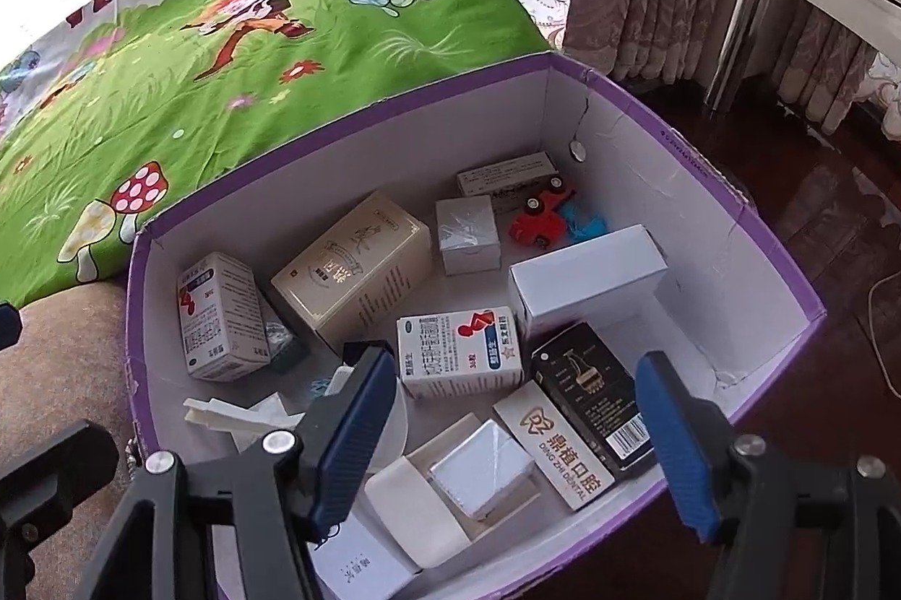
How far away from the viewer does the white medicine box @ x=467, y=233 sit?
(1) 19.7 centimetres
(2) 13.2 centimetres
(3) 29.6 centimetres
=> (3) 29.6 centimetres
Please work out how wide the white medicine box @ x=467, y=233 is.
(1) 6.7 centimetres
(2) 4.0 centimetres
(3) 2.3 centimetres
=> (2) 4.0 centimetres
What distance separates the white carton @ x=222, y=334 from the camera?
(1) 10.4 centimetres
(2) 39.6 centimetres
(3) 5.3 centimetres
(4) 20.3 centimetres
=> (4) 20.3 centimetres
